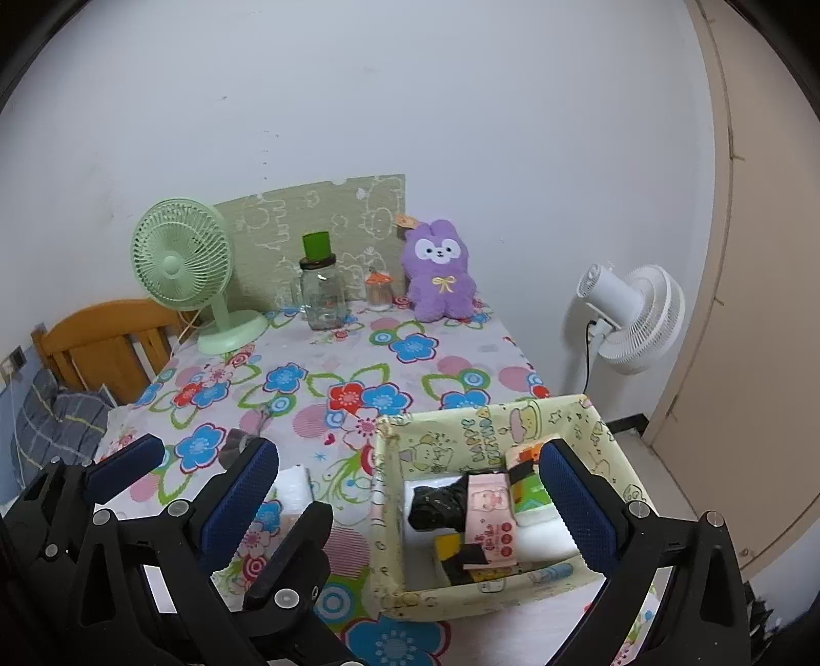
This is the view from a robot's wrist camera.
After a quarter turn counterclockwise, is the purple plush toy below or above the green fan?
above

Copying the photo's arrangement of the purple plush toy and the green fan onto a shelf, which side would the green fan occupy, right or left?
left

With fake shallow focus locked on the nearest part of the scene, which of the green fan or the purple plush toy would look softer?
the purple plush toy

